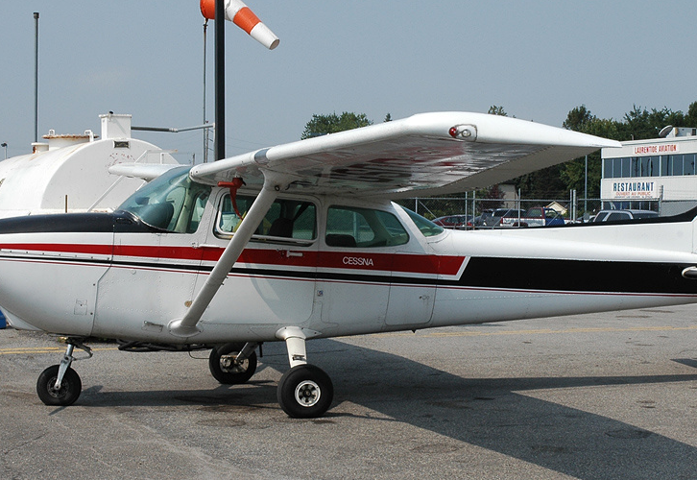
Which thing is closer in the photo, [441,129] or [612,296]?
[441,129]

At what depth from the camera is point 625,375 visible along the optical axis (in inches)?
369

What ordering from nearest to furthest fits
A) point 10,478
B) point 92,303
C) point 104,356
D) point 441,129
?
1. point 441,129
2. point 10,478
3. point 92,303
4. point 104,356

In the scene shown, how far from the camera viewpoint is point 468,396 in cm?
830

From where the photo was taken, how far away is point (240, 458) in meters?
6.10

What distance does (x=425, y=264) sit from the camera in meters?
8.31

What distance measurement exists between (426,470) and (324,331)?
2.48 meters

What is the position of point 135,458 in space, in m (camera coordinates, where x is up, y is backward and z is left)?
(-1.48, -6.07, 1.43)

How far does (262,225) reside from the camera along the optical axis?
7901 millimetres

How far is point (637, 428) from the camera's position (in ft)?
22.6

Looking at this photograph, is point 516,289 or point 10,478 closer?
point 10,478

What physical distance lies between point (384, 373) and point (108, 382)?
2844 millimetres

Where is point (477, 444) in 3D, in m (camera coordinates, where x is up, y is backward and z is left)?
(-1.50, -6.47, -0.95)

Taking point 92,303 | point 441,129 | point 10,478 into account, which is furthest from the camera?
point 92,303

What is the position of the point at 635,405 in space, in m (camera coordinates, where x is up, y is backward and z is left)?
(-1.48, -7.83, -2.57)

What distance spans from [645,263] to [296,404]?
3878 millimetres

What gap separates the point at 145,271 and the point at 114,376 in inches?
88.0

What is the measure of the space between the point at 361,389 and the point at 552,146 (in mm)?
4613

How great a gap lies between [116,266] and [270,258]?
1281 millimetres

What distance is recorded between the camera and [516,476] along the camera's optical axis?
560 cm

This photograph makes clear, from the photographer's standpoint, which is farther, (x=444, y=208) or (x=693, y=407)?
(x=444, y=208)

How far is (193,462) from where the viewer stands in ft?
19.6

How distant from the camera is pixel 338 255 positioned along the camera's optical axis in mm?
8053
